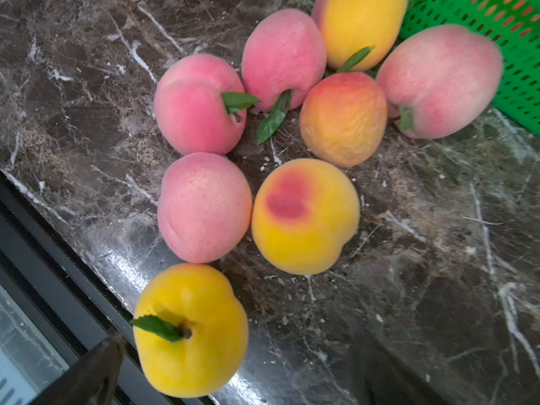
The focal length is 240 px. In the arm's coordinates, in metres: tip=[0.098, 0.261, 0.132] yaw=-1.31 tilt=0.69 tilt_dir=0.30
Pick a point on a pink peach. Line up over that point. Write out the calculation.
Pink peach: pixel (285, 51)
Where the gripper would land: (241, 316)
Gap right in the picture ≈ 0.033 m
Gap up in the picture ≈ 0.184 m
Picture right, in the arm's axes = (cos(yaw), sin(yaw)) = (cos(-1.31), sin(-1.31)) = (0.258, -0.966)
Picture up, in the arm's axes = (-sin(yaw), cos(yaw)) = (0.966, 0.258)
Move = gap right × picture right + gap up × picture up = 0.033 × (0.258, -0.966) + 0.184 × (0.966, 0.258) = (0.186, 0.016) m
New position = tip + move = (0.098, 0.261) + (0.186, 0.016) = (0.284, 0.277) m
Distance to move = √(0.186² + 0.016²) = 0.187 m
Already lined up (within 0.02 m)? 0.187 ≥ 0.02, so no
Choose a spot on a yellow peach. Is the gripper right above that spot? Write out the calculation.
Yellow peach: pixel (306, 211)
Where the gripper would land: (241, 316)
Gap right in the picture ≈ 0.041 m
Gap up in the picture ≈ 0.064 m
Picture right, in the arm's axes = (cos(yaw), sin(yaw)) = (cos(-1.31), sin(-1.31)) = (0.258, -0.966)
Picture up, in the arm's axes = (-sin(yaw), cos(yaw)) = (0.966, 0.258)
Move = gap right × picture right + gap up × picture up = 0.041 × (0.258, -0.966) + 0.064 × (0.966, 0.258) = (0.072, -0.023) m
New position = tip + move = (0.098, 0.261) + (0.072, -0.023) = (0.170, 0.238) m
Distance to move = √(0.072² + (-0.023)²) = 0.076 m
Lined up (within 0.02 m)? 0.076 ≥ 0.02, so no
